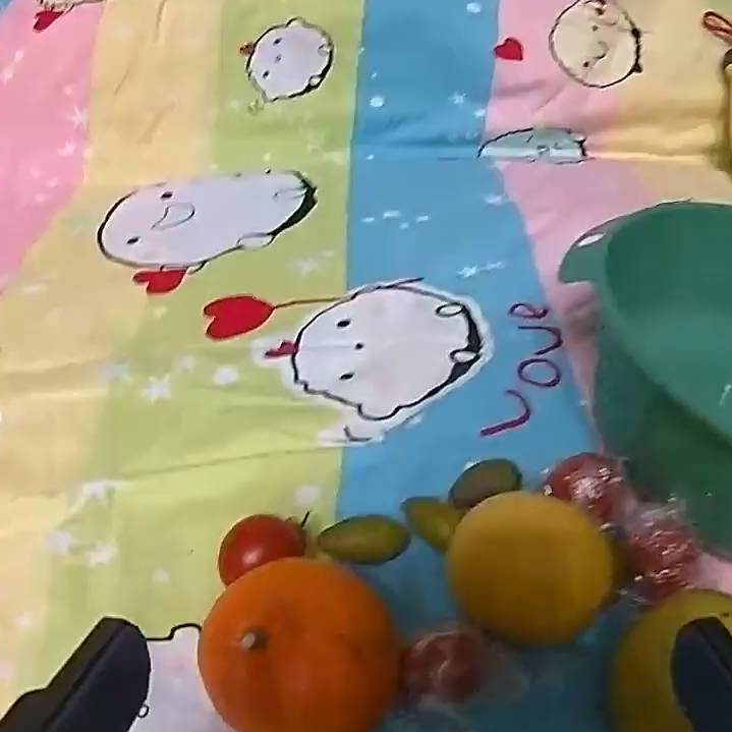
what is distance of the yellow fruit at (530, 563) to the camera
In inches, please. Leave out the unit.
8
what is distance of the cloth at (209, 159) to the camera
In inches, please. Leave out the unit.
19
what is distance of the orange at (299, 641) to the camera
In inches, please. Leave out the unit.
7
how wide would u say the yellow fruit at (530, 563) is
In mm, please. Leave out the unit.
57
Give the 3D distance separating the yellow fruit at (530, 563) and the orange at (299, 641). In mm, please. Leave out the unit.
77
